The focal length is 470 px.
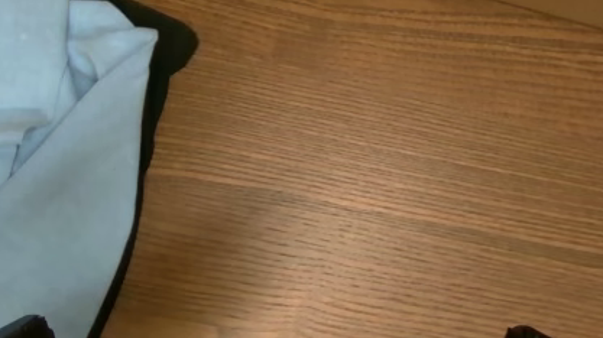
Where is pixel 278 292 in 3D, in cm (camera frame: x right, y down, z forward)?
(-1.5, 7.8, 29.4)

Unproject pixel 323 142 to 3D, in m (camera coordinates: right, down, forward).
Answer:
(0.014, -0.017, 0.310)

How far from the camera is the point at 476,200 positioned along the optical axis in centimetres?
32.5

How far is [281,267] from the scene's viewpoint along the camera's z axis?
0.296 m

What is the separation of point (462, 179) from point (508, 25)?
0.389 feet

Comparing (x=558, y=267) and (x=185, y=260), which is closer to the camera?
(x=185, y=260)

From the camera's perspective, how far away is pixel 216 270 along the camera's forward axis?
28.9 centimetres

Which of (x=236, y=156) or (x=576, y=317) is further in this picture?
(x=576, y=317)

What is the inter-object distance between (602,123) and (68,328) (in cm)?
38.1

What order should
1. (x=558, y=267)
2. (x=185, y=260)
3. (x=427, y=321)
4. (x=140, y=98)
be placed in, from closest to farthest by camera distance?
(x=140, y=98) < (x=185, y=260) < (x=427, y=321) < (x=558, y=267)

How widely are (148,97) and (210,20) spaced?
2.82 inches

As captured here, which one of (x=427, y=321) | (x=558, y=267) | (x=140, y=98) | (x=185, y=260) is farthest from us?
(x=558, y=267)

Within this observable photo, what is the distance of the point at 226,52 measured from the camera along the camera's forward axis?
30.4cm

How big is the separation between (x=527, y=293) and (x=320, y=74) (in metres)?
0.205

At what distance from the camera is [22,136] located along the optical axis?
252 mm

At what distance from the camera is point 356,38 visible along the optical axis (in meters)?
0.322

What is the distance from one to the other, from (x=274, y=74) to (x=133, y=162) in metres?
0.107

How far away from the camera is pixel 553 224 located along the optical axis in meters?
0.334

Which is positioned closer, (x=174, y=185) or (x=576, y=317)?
(x=174, y=185)

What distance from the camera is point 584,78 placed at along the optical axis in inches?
13.81

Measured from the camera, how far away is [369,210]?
0.311 m

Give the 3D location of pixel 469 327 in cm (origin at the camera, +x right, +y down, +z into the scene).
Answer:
(11.1, 10.5, 31.5)

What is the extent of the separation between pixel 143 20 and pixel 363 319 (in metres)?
0.234
